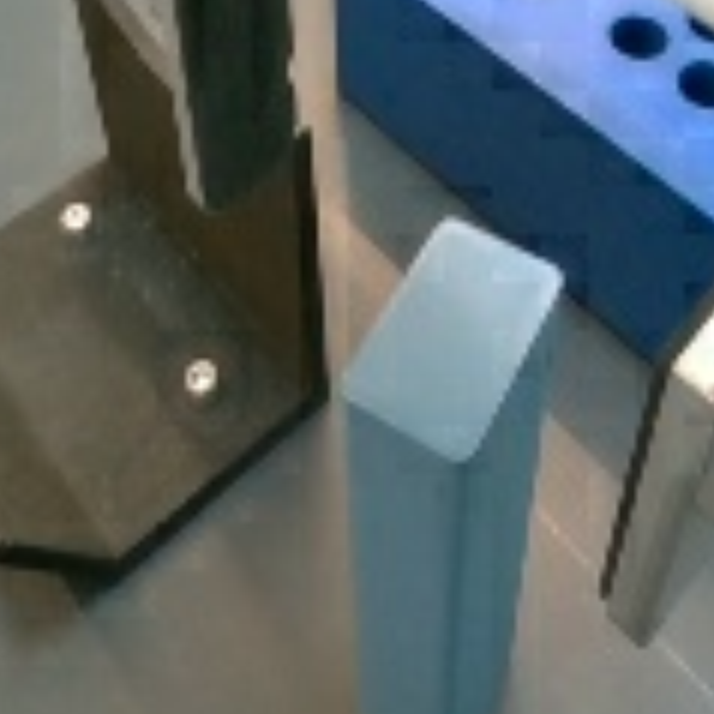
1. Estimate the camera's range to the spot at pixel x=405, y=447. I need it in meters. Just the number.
0.158
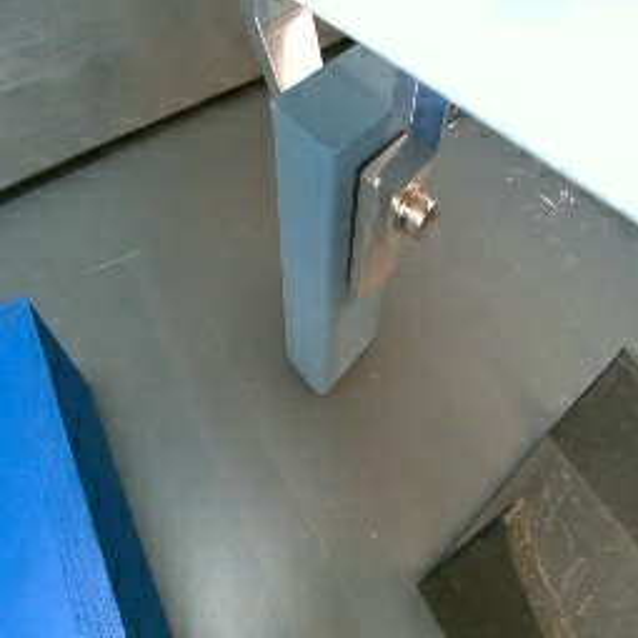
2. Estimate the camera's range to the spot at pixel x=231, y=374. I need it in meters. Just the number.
0.185
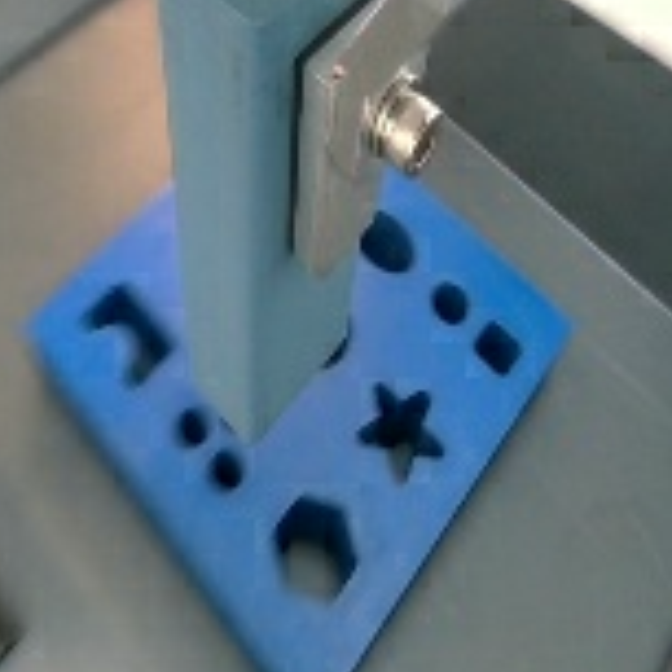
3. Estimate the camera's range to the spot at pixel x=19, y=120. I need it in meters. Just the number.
0.505
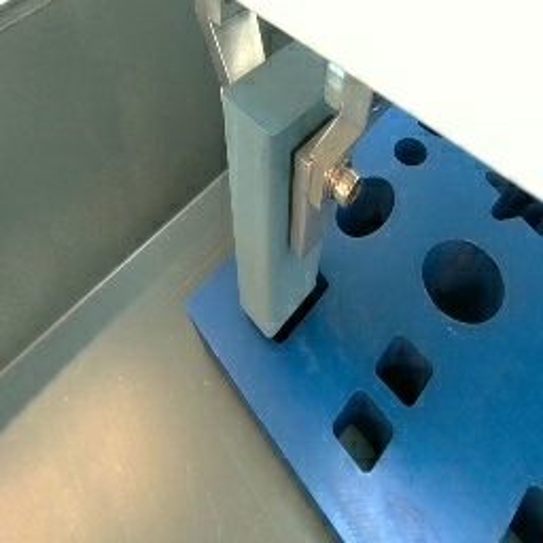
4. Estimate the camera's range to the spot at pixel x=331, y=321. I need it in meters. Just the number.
0.187
